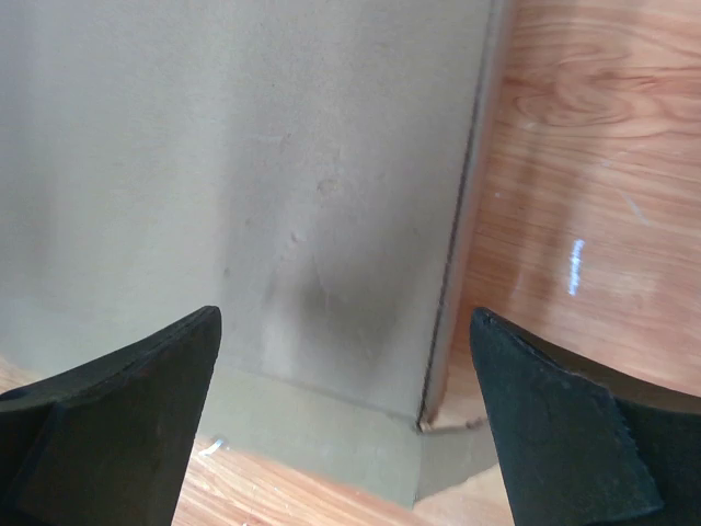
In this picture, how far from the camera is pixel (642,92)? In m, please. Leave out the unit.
0.171

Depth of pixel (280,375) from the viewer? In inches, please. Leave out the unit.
6.5

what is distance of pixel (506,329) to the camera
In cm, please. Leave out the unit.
11.9

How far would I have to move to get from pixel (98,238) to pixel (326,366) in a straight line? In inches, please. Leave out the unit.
4.9

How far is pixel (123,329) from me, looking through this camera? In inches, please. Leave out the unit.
7.8

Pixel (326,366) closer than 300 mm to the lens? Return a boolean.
True

